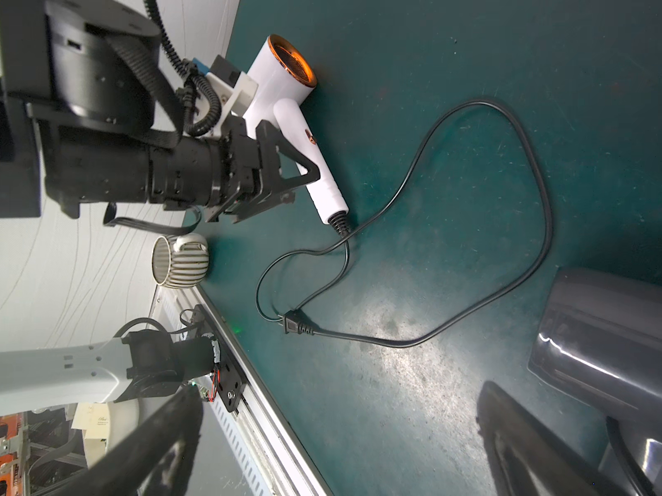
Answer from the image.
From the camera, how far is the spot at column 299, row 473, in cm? From where the picture was taken, the spot at column 299, row 473 is about 37.4 centimeters away.
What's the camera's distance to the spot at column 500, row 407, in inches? In camera coordinates, the spot at column 500, row 407 has a depth of 3.3 inches.
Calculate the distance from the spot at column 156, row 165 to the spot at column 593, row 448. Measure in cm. A string stretched from the spot at column 156, row 165 to the spot at column 593, row 448 would measure 35.6 centimeters.
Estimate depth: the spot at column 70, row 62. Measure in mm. The spot at column 70, row 62 sits 148 millimeters from the camera.
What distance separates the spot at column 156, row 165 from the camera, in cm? The camera sees the spot at column 156, row 165 at a depth of 19.4 centimeters.
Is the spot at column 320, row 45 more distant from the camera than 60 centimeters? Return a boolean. False
